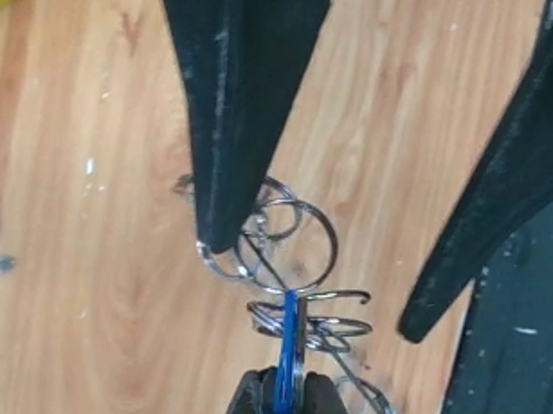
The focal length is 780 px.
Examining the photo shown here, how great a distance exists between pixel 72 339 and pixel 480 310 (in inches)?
8.65

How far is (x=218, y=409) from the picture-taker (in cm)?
41.1

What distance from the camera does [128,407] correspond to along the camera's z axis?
0.421 metres

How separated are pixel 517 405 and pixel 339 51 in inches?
7.87

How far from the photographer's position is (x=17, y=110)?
1.427ft

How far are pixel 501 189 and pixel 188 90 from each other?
0.172 feet

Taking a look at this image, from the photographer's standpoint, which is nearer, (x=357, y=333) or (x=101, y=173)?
(x=357, y=333)

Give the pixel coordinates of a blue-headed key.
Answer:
[289,341]

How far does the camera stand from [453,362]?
1.275 ft

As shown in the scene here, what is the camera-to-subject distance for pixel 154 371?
0.419 m

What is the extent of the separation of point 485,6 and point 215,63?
29.7cm

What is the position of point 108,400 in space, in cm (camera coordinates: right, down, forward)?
(-9.3, 10.7, 42.4)

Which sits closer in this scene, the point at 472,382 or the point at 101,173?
the point at 472,382

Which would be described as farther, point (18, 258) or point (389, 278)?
point (18, 258)

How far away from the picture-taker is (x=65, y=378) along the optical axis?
16.87 inches

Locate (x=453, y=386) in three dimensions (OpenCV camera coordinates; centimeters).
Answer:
(9.0, 9.2, 38.9)

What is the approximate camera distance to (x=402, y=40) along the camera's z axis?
15.60 inches

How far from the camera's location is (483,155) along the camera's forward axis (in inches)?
4.60
